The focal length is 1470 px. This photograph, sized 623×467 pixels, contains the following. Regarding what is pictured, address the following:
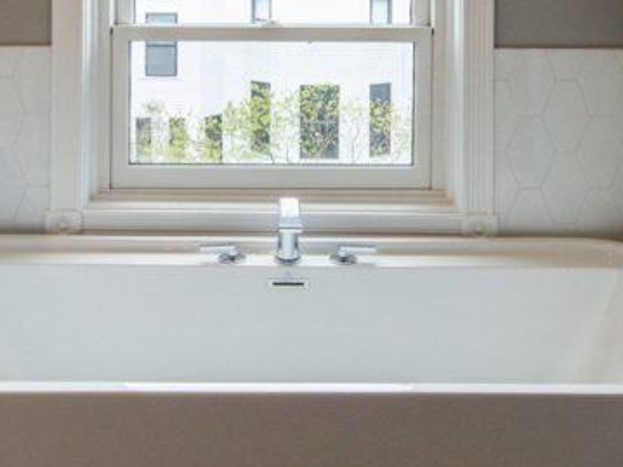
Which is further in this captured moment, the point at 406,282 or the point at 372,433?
the point at 406,282

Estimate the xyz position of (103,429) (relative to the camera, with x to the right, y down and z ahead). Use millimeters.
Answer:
(-316, 297, 2217)

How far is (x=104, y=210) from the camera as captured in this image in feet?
12.0

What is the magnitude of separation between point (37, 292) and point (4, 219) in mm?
356

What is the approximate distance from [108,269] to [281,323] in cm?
42

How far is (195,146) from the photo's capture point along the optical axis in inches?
151

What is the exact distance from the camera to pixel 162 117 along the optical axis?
12.6 feet

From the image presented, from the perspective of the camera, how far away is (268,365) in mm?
3435

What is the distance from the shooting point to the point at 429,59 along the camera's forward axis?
150 inches

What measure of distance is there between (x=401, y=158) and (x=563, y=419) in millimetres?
1698

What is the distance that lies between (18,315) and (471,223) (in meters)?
1.14

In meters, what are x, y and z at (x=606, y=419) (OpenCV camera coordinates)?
(0.45, 0.28, 2.23)

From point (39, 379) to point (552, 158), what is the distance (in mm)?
1376

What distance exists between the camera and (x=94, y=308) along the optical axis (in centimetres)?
341

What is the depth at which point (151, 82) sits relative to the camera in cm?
382

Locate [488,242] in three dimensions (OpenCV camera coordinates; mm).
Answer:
(434, 21, 3611)

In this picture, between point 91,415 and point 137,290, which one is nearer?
point 91,415

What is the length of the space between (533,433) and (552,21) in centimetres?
167

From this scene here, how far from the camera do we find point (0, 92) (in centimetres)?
363

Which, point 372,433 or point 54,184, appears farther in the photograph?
point 54,184

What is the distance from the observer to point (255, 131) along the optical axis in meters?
3.84
